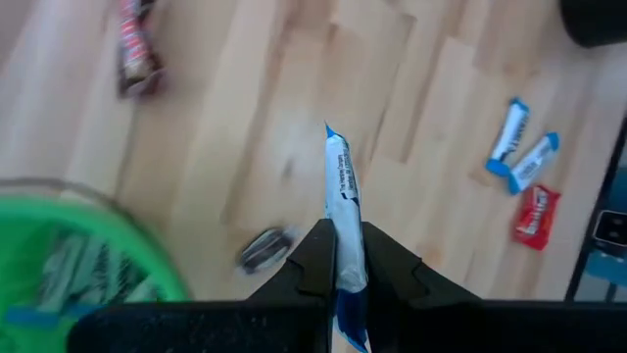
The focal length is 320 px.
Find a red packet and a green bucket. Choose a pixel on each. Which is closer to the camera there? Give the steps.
Red packet: at (534, 222), depth ≈ 40.1 cm
Green bucket: at (29, 212), depth ≈ 14.6 cm
Compare the depths: 14.6 < 40.1
Closer: green bucket
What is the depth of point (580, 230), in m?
0.447
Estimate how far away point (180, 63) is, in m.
0.278
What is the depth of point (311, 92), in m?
0.315
